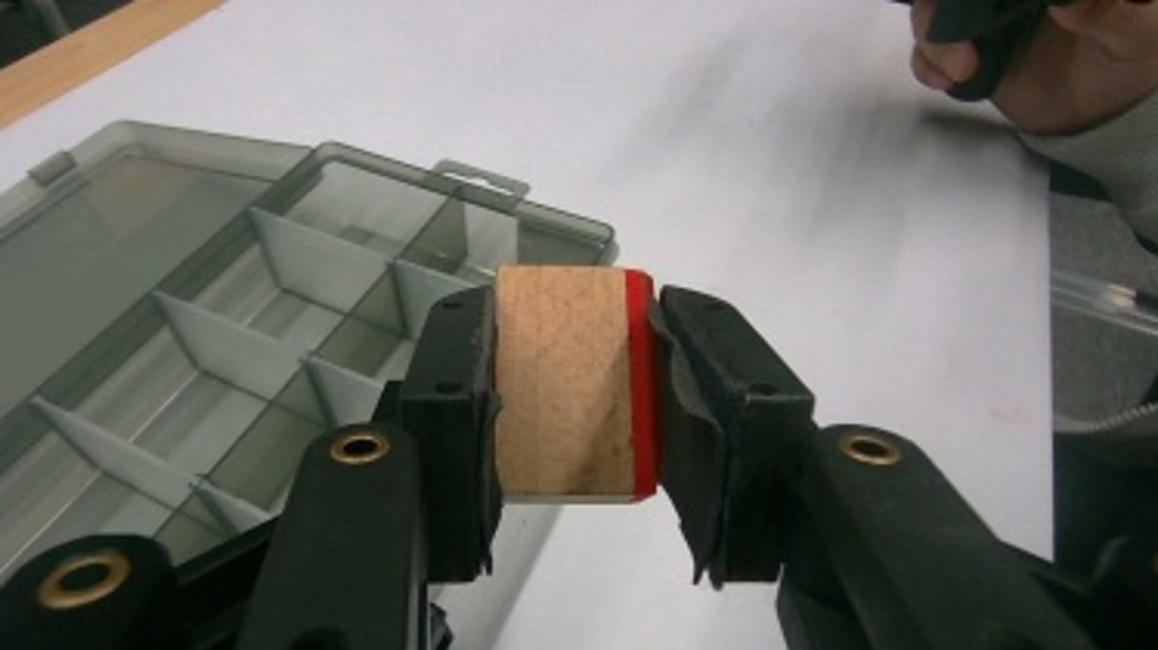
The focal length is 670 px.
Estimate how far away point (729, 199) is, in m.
0.32
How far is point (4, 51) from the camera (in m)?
1.68
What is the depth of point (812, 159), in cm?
34.2
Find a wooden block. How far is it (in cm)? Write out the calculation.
Pixel: (574, 363)
Opposite edges: (577, 267), (577, 499)
Size in the image = 499 - 267 = 232 px
True size: about 3.3 cm
Distance = focal length * true size / size in the image = 670 * 3.3 / 232 = 9.5 cm
